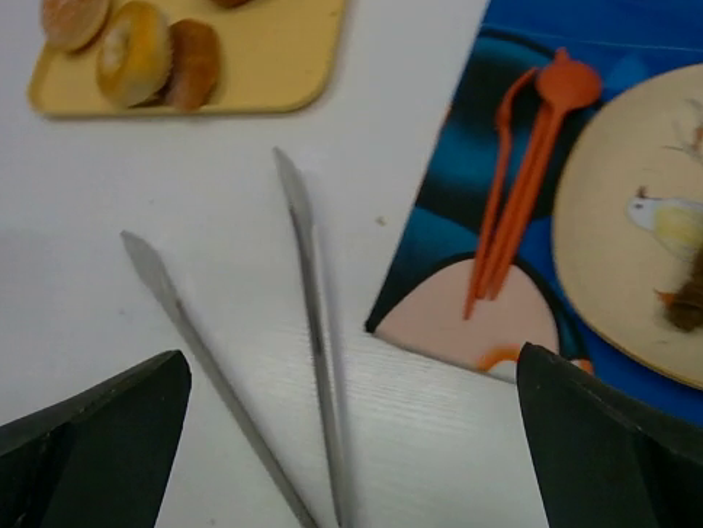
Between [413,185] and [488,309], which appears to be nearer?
[488,309]

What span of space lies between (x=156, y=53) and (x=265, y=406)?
0.926 ft

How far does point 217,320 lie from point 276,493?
12.8 centimetres

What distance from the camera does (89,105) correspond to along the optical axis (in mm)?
529

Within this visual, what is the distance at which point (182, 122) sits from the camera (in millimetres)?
490

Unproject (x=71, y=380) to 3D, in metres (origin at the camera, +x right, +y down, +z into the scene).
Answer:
(-0.210, 0.087, 0.433)

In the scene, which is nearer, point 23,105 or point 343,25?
point 343,25

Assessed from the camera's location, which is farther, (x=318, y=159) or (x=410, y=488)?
(x=318, y=159)

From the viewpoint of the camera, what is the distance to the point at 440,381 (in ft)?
1.141

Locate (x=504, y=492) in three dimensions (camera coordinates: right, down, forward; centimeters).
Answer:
(8.6, 12.8, 31.4)

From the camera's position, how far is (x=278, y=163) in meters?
0.444

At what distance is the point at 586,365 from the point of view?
1.044 feet

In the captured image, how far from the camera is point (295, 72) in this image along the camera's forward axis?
46.9 centimetres

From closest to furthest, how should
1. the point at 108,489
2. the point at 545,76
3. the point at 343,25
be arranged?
the point at 108,489, the point at 545,76, the point at 343,25

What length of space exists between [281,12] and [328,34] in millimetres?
56

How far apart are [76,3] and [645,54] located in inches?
18.81

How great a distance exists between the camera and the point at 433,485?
12.89 inches

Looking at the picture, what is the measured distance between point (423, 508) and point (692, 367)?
166mm

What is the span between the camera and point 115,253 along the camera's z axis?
0.463 m

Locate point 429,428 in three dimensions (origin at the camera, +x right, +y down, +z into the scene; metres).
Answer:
(0.047, 0.099, 0.340)

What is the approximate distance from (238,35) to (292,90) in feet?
0.285

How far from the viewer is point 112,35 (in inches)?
19.26

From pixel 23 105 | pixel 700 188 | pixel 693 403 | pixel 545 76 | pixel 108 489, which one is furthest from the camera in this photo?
pixel 23 105
